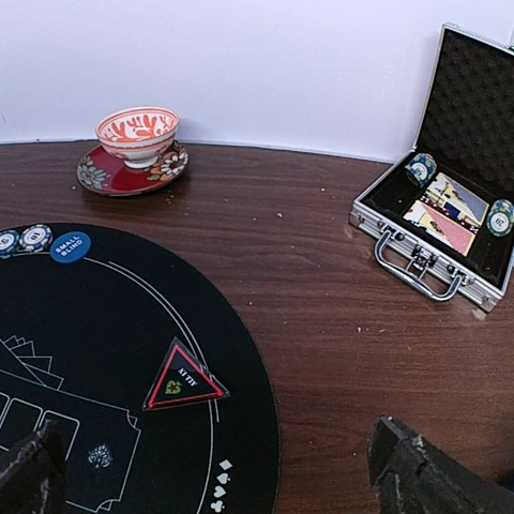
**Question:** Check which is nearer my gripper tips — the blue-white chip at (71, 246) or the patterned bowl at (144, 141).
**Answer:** the blue-white chip

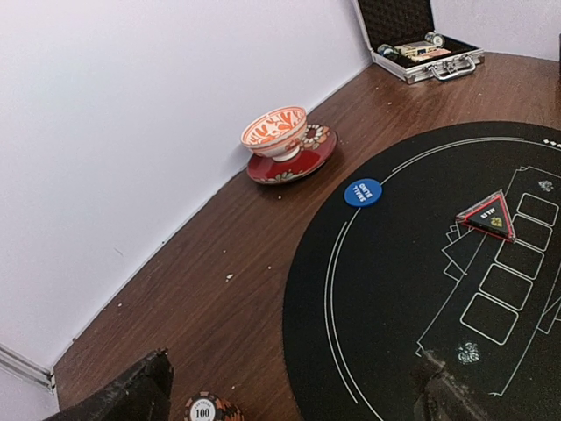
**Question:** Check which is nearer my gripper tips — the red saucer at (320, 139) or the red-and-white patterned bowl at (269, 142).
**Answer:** the red-and-white patterned bowl

